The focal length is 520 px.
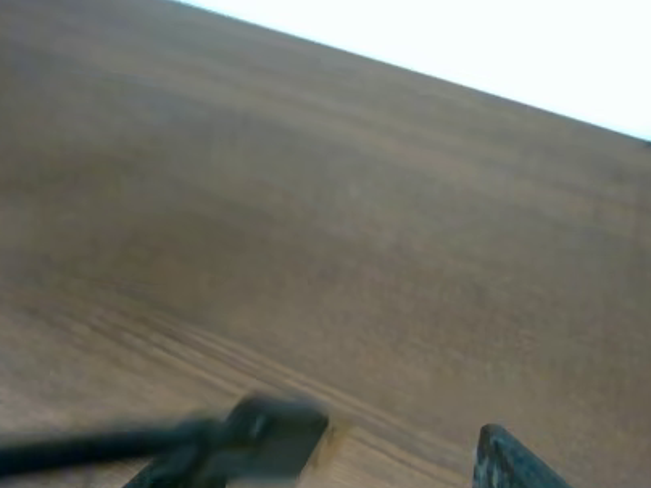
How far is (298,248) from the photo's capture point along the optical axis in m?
0.461

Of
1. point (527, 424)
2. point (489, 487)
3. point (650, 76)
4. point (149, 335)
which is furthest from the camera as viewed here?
point (650, 76)

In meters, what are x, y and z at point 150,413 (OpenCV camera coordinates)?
(-0.124, 0.120, 0.375)

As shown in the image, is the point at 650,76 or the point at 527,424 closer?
the point at 527,424

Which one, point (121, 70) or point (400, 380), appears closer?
point (400, 380)

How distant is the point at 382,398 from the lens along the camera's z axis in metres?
0.385

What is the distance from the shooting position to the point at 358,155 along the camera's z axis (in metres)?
0.529

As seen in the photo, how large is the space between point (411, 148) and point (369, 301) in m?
0.187

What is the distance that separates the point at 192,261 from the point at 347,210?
0.145m

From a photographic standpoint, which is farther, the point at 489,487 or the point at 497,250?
the point at 497,250

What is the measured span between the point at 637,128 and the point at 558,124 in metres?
0.084

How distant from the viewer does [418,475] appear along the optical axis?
35.4 cm

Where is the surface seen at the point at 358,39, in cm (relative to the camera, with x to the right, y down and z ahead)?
(3.9, -23.7, 61.1)

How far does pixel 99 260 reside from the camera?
1.467 ft

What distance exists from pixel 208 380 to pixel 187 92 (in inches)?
12.90

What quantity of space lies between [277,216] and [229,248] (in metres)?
0.054

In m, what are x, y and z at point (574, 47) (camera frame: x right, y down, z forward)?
(0.252, -0.199, 0.518)

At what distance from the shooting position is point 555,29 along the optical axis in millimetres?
512

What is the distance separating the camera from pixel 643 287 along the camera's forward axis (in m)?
0.449

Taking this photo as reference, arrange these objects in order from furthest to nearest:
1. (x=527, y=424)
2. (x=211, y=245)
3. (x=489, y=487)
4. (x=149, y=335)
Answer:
(x=211, y=245) → (x=149, y=335) → (x=527, y=424) → (x=489, y=487)

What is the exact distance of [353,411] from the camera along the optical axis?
379mm

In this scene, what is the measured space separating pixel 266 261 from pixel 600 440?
296 millimetres

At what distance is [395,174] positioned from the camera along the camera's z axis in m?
0.515
